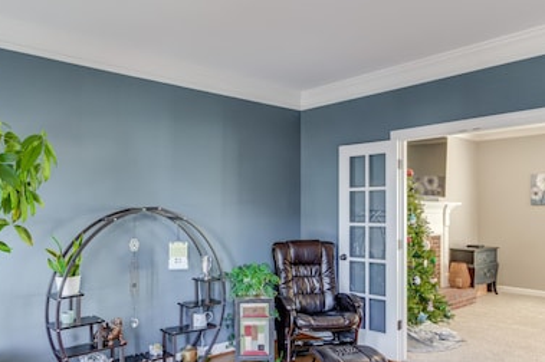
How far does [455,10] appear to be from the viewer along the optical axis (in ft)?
10.6

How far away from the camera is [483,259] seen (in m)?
7.59

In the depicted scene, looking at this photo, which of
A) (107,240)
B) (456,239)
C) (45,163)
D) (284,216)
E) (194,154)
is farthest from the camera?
(456,239)

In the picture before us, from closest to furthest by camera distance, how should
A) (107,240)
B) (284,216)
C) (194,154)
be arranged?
(107,240), (194,154), (284,216)

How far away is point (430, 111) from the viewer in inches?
166

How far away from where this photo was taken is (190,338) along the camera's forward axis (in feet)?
13.1

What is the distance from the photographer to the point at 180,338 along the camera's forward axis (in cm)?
398

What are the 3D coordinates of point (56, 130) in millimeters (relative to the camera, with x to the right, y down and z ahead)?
(-1689, -397, 3339)

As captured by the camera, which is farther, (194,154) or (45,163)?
(194,154)

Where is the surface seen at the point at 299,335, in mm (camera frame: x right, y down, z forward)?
(241, 1421, 4007)

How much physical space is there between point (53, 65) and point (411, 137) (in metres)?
3.21

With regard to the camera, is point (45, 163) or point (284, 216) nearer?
point (45, 163)

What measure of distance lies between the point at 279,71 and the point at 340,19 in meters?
1.23

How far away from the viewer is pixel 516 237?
7.90 meters

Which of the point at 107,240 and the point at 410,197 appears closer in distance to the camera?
the point at 107,240

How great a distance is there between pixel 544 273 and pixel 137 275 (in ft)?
22.2

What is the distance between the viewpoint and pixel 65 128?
11.1 ft

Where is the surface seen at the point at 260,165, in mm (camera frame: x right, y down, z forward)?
(-142, -158, 4885)

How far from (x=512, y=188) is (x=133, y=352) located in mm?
6977

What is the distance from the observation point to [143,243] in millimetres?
3793

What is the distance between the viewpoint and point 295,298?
4.42 m

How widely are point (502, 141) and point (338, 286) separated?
16.8ft

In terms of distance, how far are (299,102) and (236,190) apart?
1400 mm
